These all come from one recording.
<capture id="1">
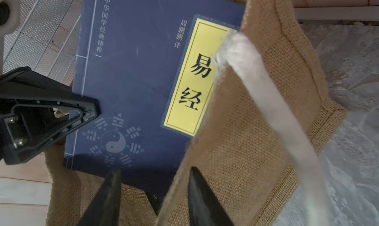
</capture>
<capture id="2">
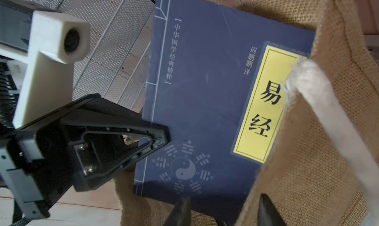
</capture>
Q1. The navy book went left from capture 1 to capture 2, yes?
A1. no

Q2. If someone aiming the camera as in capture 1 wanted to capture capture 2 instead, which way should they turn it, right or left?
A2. left

